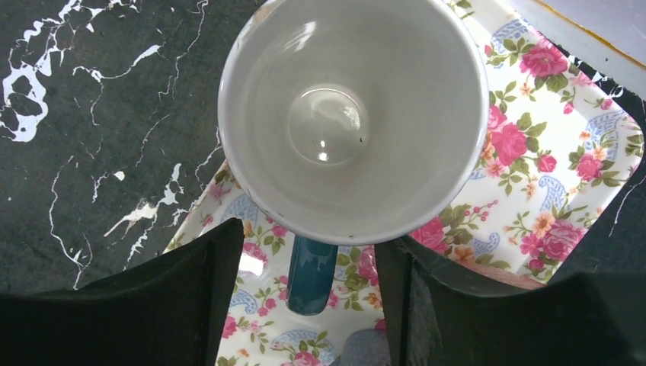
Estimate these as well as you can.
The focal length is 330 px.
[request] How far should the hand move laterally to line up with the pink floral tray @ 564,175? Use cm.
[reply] Right: 17.1cm
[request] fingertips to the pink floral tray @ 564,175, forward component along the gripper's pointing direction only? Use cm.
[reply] About 6.2cm
